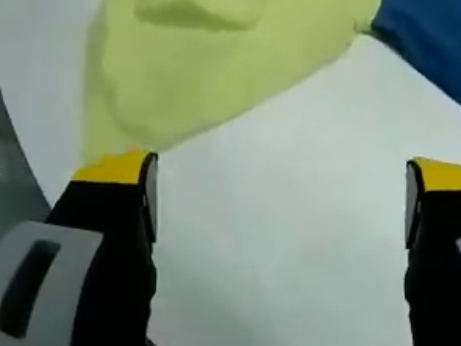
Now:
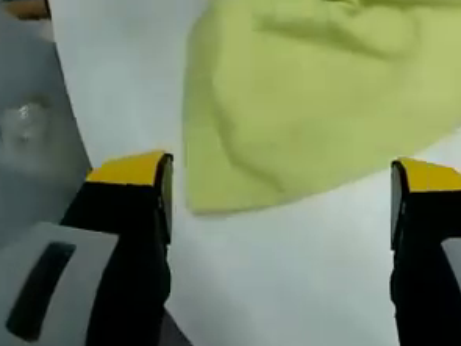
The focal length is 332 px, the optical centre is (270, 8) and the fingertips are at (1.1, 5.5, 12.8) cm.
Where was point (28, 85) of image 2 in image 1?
out of view
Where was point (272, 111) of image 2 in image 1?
[144, 83]
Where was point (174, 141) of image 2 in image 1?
[77, 120]
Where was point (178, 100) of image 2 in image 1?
[80, 88]
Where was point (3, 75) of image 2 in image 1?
out of view
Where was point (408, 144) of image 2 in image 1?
[255, 96]
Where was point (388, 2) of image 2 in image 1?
out of view
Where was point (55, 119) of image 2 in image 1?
out of view
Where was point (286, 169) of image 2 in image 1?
[154, 127]
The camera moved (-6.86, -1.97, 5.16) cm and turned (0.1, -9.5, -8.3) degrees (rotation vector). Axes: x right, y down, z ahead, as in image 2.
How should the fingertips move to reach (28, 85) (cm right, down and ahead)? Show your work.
In image 1: out of view, so can't triangulate
Depth ≈ 24.0 cm
Right of the camera ≈ -22.3 cm
Down from the camera ≈ 7.1 cm
From the fingertips = (right, down, depth) − fingertips = (-22.3, 7.1, 24.0) − (1.1, 5.5, 12.8) = (-23.4, 1.6, 11.2) cm
If I closed now, would that point be between the fingertips? no
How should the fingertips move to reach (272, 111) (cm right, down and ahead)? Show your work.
In image 1: (144, 83)
Lens distortion: too large to triangulate
Depth ≈ 21.5 cm
Right of the camera ≈ 0.1 cm
Down from the camera ≈ 6.9 cm
From the fingertips = (right, down, depth) − fingertips = (0.1, 6.9, 21.5) − (1.1, 5.5, 12.8) = (-1.0, 1.4, 8.7) cm
If I closed now, would that point be between the fingertips? no
